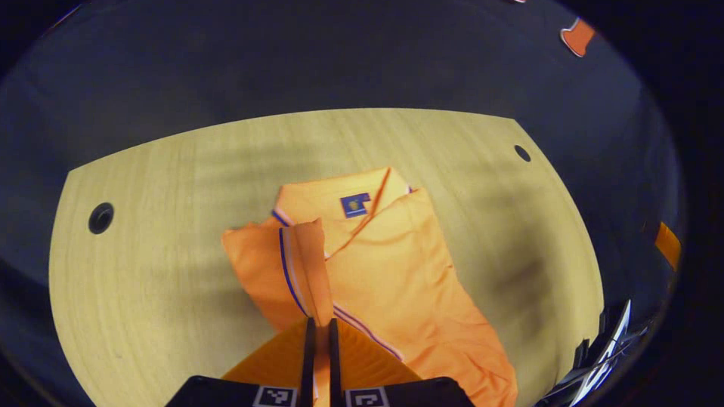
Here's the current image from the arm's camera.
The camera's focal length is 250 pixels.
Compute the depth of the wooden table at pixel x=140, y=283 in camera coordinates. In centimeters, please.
18.8

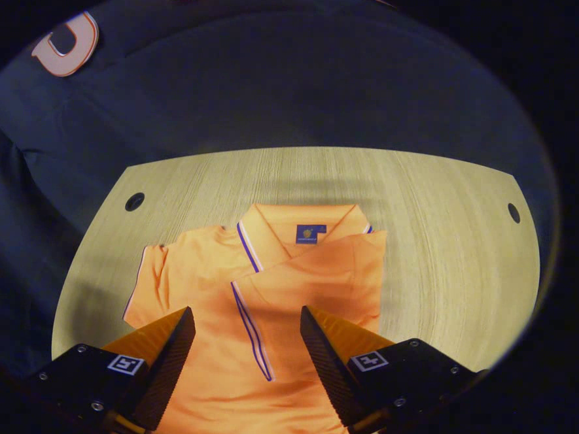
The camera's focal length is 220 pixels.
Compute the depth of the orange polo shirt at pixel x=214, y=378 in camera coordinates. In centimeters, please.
15.2

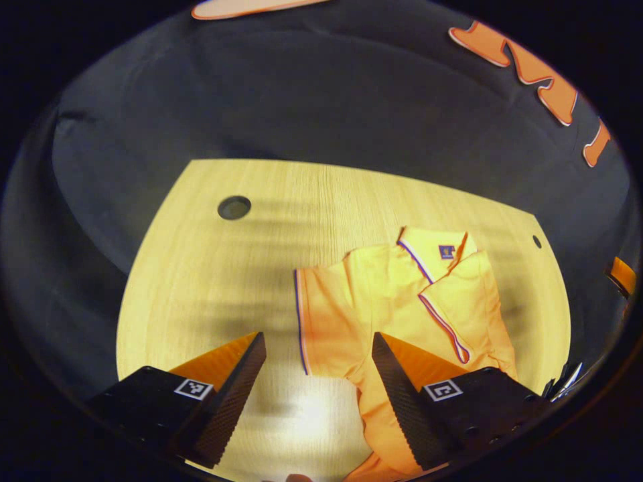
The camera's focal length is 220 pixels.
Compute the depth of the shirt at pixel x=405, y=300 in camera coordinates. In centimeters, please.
26.7

